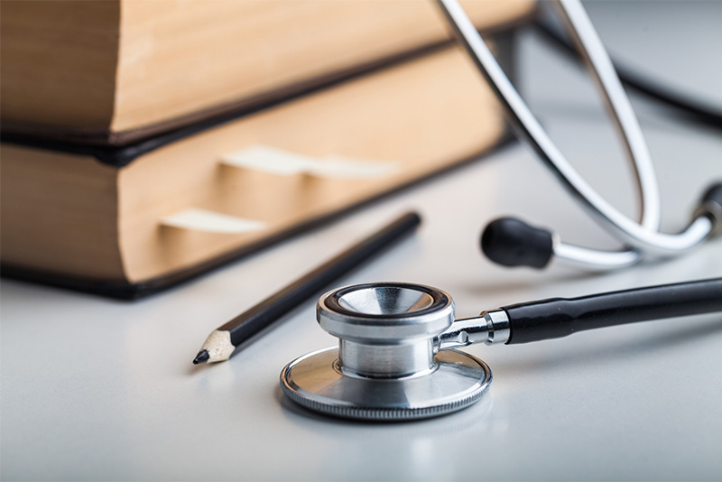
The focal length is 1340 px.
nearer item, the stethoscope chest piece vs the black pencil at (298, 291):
the stethoscope chest piece
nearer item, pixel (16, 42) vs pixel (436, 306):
pixel (436, 306)
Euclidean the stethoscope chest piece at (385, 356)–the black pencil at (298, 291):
6.8 cm
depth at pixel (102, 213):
37.7 cm
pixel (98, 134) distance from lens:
36.8 cm
